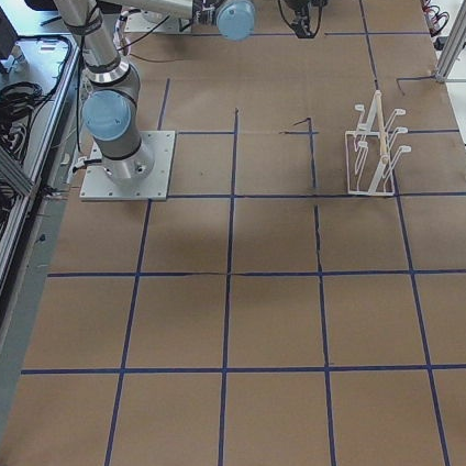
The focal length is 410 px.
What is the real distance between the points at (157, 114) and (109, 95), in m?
0.295
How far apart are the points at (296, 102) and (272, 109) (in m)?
0.088
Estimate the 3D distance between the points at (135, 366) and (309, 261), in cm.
49.6
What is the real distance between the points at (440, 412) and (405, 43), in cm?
124.0
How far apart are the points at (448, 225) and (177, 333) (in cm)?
77.8
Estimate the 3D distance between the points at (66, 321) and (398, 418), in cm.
81.4
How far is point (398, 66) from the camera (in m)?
1.444
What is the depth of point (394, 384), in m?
0.928
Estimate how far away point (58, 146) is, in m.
2.314
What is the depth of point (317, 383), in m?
0.930
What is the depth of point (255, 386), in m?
0.928
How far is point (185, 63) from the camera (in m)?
1.453
